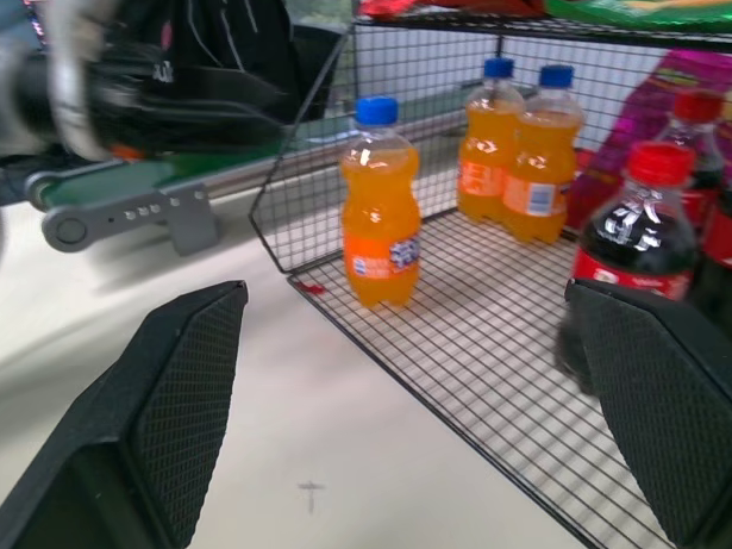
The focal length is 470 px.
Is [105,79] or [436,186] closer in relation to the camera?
[105,79]

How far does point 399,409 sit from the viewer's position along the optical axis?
0.976 feet

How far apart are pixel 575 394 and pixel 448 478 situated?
0.355 ft

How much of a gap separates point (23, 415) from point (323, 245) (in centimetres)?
27.3

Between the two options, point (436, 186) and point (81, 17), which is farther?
point (436, 186)

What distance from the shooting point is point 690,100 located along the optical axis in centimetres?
31.4

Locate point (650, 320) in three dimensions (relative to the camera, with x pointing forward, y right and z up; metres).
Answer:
(0.074, 0.045, -0.007)

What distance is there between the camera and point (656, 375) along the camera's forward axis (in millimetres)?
72

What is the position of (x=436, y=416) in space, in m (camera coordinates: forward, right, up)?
(0.292, 0.044, -0.088)

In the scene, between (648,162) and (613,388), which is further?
(648,162)

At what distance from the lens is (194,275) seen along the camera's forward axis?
433mm

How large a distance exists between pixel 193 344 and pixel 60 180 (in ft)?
1.533

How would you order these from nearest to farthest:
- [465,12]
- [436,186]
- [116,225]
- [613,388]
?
[613,388] < [465,12] < [116,225] < [436,186]

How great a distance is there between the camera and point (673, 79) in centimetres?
43.8

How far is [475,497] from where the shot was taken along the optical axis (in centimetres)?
24.8

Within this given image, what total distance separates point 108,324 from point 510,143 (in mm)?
388

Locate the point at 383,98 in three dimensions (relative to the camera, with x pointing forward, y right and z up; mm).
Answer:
(316, 12, 119)

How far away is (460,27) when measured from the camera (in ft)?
0.936

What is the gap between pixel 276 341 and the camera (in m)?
0.353

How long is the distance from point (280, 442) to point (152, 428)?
233 mm

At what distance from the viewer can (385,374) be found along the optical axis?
1.058 ft

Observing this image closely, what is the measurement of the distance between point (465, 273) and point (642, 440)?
1.150ft

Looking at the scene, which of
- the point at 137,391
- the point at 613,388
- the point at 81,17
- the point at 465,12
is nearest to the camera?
the point at 137,391
